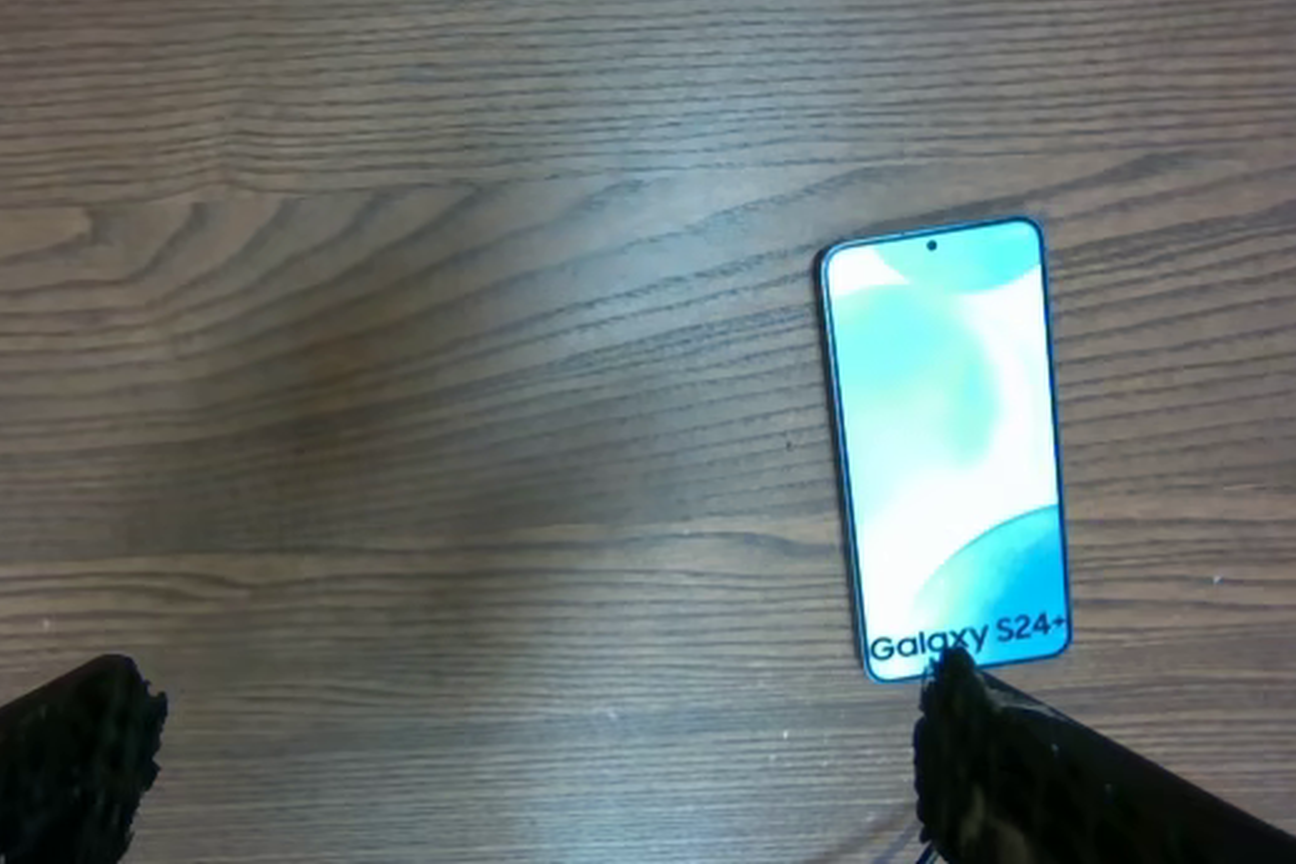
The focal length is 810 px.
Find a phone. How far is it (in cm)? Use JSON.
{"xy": [935, 293], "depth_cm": 27.2}
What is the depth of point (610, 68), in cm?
26.9
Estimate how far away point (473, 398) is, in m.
0.283
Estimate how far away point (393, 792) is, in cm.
30.3
